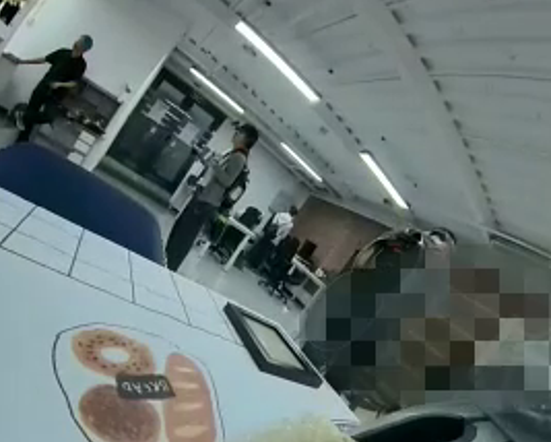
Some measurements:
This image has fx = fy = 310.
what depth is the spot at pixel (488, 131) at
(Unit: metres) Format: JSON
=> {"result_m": 2.73}
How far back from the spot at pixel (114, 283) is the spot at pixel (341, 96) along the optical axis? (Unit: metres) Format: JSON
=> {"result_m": 3.84}
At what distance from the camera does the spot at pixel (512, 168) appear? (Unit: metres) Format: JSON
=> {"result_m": 2.80}
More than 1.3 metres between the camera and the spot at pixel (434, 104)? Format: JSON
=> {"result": true}
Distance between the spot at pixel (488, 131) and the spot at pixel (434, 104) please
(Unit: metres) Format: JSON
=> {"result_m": 0.56}
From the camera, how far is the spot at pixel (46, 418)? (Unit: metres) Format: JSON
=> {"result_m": 0.12}
